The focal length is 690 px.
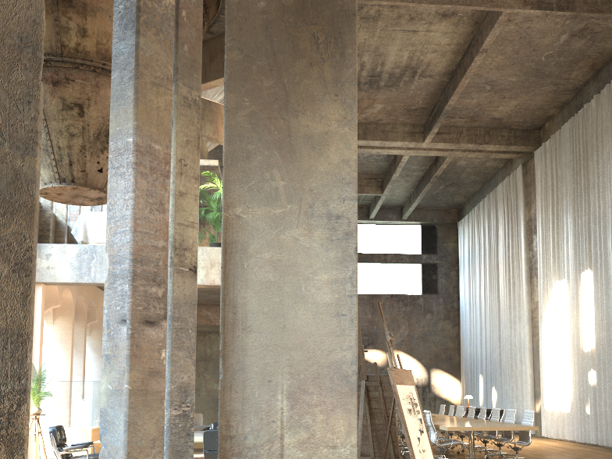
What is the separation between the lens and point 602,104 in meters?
16.9

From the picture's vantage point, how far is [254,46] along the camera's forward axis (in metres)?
5.95

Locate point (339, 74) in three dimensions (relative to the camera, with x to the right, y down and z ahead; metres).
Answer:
(0.28, -1.27, 5.94)

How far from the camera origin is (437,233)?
99.1 ft

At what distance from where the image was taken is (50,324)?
1445cm

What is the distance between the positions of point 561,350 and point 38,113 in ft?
59.9

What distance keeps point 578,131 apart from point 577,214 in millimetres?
2160

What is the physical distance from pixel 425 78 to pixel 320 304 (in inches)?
541

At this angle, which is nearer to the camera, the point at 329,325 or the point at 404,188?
the point at 329,325

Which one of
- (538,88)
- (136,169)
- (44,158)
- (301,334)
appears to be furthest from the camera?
(538,88)

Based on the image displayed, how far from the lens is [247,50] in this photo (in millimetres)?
5944

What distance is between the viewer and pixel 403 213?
2958 cm

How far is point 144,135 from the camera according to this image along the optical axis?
196 inches

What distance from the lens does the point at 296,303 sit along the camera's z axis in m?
5.47

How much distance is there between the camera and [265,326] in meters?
5.41

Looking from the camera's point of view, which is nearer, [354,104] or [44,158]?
[354,104]

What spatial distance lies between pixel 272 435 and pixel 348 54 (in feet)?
10.5

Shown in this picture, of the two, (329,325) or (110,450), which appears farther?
(329,325)

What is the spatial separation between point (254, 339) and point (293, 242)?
849 millimetres

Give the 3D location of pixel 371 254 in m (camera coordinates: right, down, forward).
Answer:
(2.83, 1.11, 29.85)

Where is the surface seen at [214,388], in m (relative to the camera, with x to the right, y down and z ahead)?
(-3.79, 6.52, 27.86)

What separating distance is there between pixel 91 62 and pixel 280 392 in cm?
450

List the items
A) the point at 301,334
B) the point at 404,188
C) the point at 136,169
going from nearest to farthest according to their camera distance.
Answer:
1. the point at 136,169
2. the point at 301,334
3. the point at 404,188
